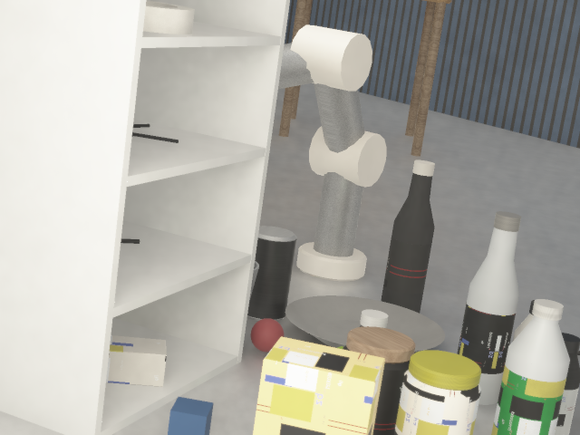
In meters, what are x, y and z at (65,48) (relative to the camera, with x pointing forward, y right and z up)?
(1.013, -0.209, 0.158)

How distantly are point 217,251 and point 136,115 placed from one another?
0.202 metres

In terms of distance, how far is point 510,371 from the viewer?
112.5 cm

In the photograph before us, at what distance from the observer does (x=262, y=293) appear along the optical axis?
1489 millimetres

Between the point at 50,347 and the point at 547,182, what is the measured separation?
6.919ft

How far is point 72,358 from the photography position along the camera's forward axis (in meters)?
1.065

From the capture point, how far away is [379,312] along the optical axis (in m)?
1.224

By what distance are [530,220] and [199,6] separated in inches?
52.53

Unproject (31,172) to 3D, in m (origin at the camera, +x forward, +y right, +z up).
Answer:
(1.053, -0.251, 0.043)

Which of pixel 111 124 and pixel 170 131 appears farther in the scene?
pixel 170 131

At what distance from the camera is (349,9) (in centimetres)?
450.4

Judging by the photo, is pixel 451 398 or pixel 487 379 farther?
pixel 487 379

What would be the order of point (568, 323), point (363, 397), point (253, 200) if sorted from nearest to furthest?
point (363, 397)
point (253, 200)
point (568, 323)

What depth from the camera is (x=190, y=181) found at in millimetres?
1324

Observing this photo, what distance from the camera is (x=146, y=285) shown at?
1.131m

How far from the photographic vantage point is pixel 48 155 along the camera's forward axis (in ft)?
3.414

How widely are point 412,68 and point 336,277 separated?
2.646 metres
